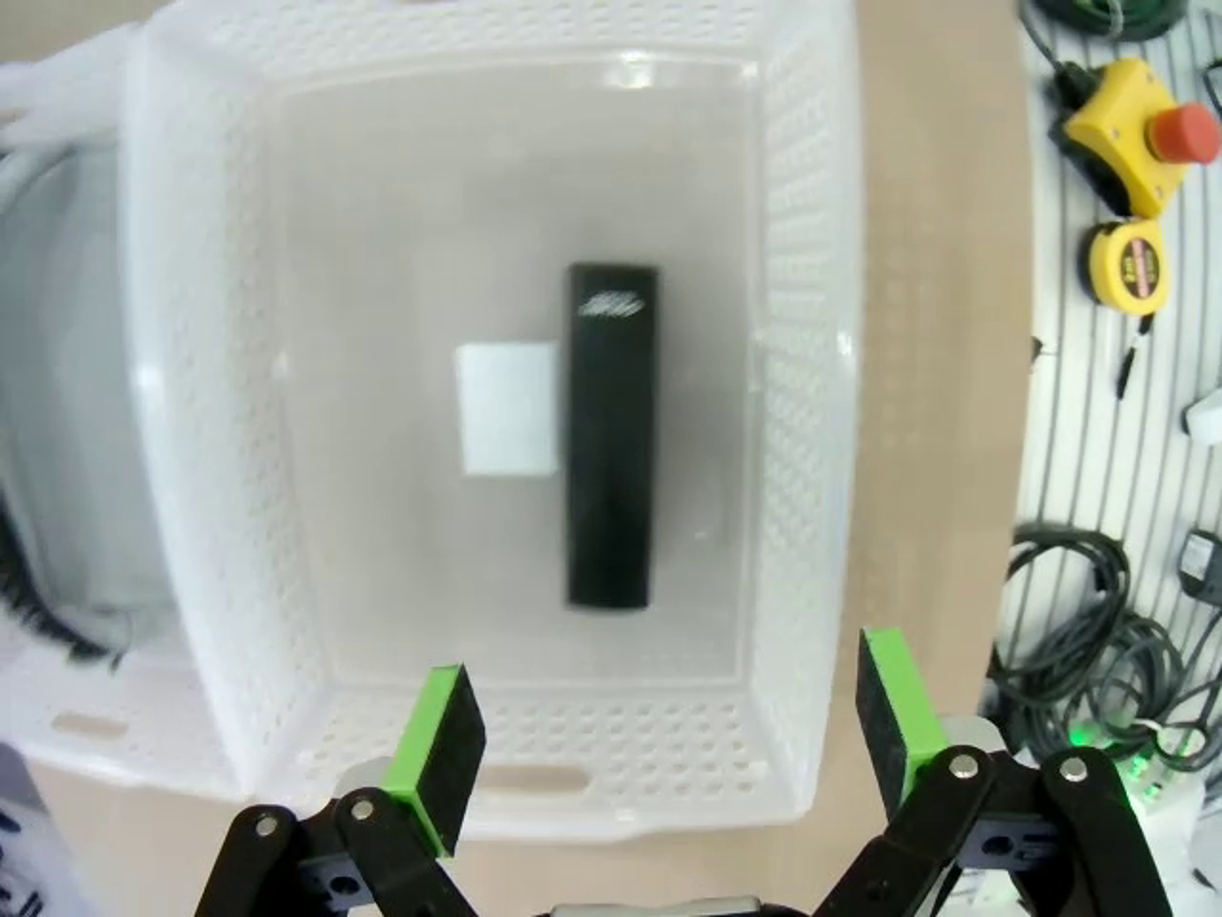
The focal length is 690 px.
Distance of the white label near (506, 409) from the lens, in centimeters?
25.8
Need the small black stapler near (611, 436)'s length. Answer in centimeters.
10.9
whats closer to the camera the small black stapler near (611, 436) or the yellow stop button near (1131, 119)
small black stapler
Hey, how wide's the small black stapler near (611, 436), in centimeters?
2.9
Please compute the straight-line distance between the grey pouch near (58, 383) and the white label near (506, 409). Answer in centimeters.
18.0
